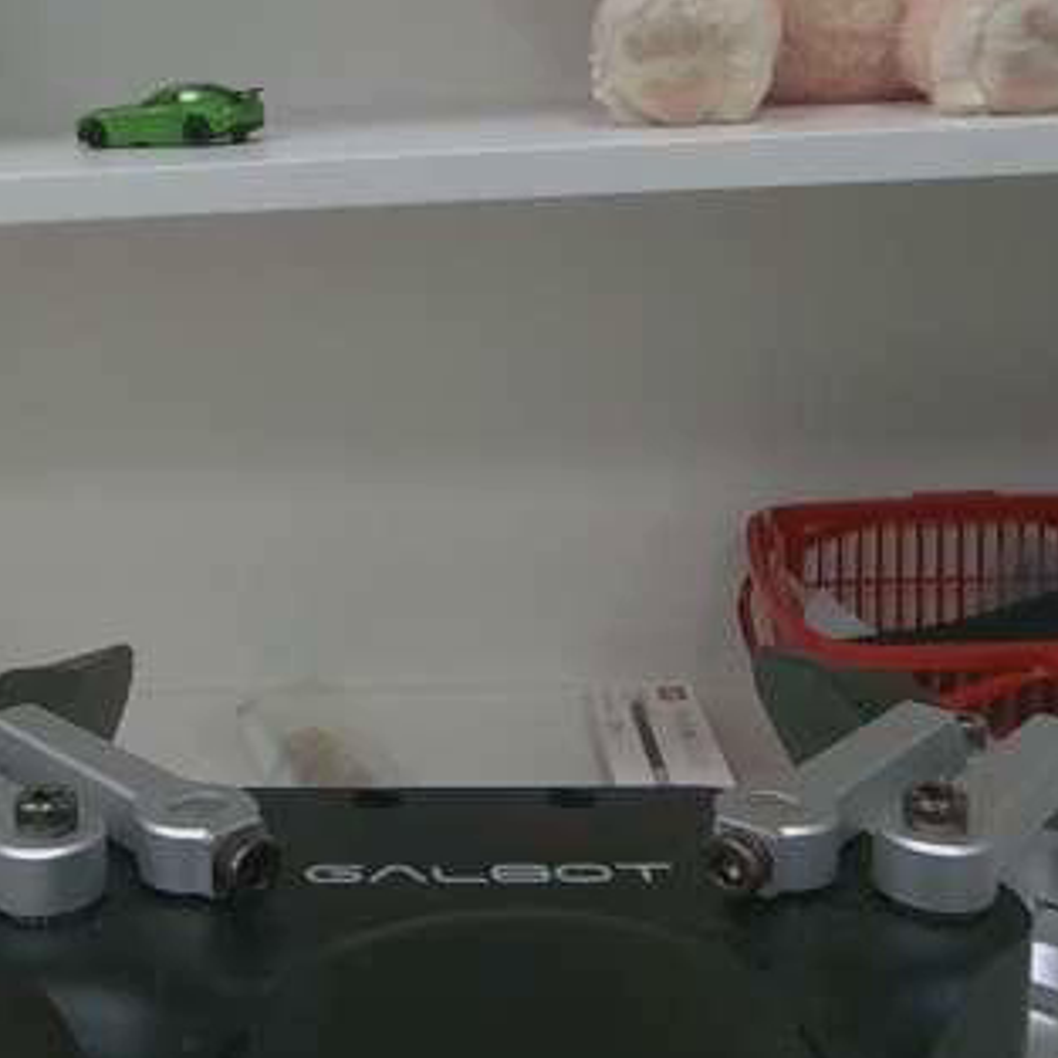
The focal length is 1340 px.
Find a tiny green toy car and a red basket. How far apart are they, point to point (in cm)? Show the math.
Tiny green toy car: pixel (187, 113), depth ≈ 54.1 cm
Red basket: pixel (917, 566), depth ≈ 74.0 cm
Difference across the image ≈ 43.4 cm
Depth difference = 74.0 - 54.1 = 19.9 cm
Straight-line distance = √(difference across the image² + depth difference²) = √(43.4² + 19.9²) = 47.7 cm
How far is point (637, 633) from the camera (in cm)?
77.6
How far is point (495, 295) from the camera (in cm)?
72.9
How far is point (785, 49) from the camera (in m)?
0.549
